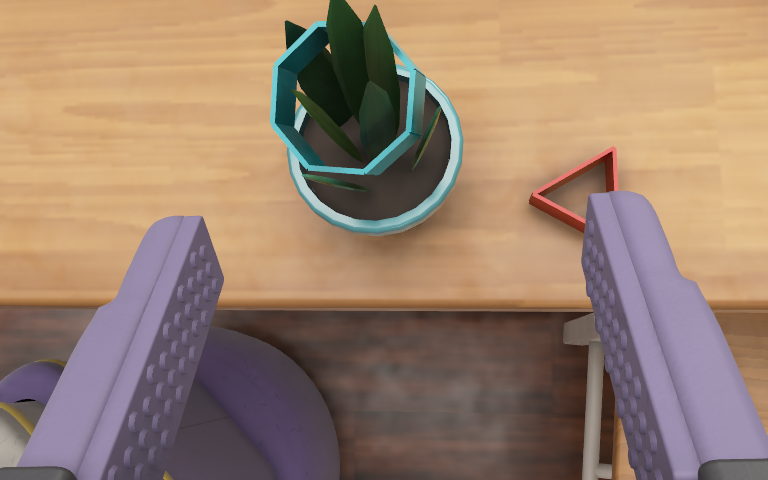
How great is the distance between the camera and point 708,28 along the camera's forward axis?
40.1 centimetres

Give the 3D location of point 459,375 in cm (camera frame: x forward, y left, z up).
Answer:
(111.4, -12.1, -21.7)

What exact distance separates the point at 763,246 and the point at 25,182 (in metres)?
0.43

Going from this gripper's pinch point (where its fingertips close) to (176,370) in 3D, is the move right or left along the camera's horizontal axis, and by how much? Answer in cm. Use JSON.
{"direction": "left", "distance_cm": 3.6}

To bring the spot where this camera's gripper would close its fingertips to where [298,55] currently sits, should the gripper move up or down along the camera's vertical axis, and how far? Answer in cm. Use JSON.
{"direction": "up", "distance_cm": 7.1}

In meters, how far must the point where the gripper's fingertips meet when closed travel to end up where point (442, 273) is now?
0.27

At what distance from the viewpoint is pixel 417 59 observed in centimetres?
41.6

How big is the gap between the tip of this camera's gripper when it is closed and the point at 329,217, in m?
0.20

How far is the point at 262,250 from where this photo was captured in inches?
15.99

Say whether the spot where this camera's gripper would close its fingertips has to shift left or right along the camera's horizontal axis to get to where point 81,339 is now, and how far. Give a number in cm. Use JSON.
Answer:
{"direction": "left", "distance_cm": 4.8}

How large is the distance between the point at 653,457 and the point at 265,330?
1.10 metres

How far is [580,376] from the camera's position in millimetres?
1095

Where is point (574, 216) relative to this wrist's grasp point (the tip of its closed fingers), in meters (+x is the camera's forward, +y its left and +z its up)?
(0.240, -0.099, 0.012)

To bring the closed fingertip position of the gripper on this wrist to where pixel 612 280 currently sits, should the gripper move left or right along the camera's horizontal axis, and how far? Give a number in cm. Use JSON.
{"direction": "right", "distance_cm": 3.3}

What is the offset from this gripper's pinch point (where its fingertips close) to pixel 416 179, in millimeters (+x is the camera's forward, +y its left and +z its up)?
(199, -13, 28)

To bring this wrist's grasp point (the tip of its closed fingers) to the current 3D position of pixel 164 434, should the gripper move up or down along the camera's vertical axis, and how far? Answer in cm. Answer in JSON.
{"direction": "down", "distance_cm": 3.0}

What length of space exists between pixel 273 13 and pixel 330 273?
0.17 m

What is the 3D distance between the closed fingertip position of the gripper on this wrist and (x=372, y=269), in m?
0.27

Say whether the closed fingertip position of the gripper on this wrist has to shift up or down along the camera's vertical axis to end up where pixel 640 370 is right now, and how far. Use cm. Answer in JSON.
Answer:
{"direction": "down", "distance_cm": 1.8}

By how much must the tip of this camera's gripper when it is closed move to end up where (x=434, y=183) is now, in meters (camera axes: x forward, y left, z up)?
(0.198, -0.022, 0.026)
